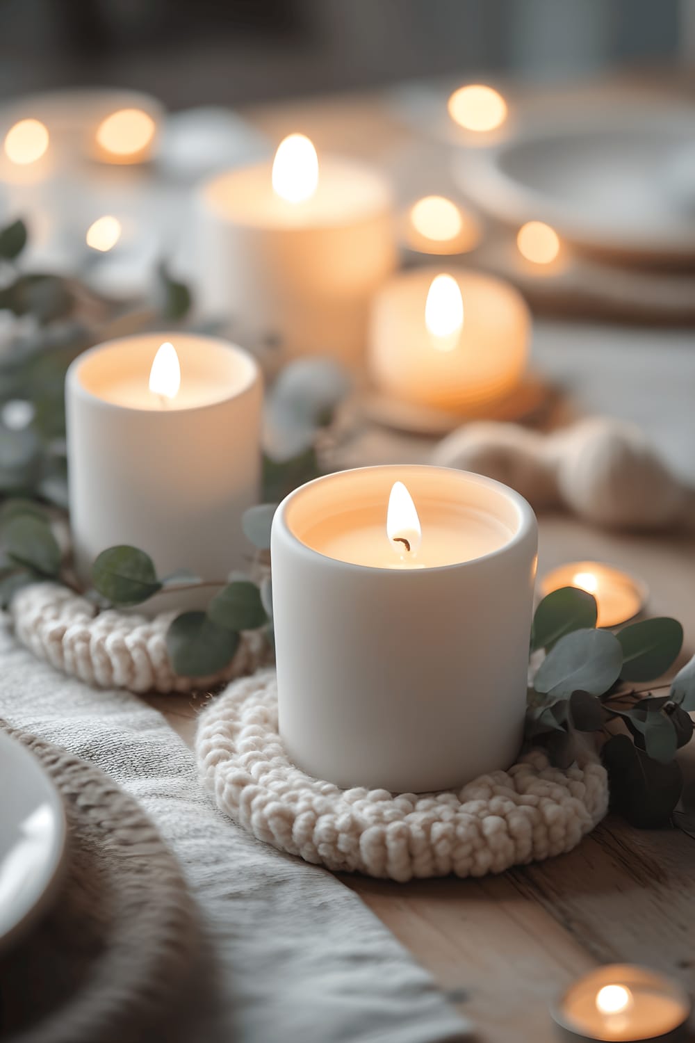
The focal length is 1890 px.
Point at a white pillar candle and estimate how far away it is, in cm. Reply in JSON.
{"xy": [402, 626], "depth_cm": 55.8}
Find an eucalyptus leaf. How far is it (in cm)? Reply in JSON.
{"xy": [641, 783], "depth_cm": 59.0}
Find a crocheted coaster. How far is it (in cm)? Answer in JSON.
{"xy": [386, 817], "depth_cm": 56.2}
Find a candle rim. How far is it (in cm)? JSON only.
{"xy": [427, 569], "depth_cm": 55.2}
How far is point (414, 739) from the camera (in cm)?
57.3
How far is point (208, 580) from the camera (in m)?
0.687
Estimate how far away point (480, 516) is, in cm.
60.9
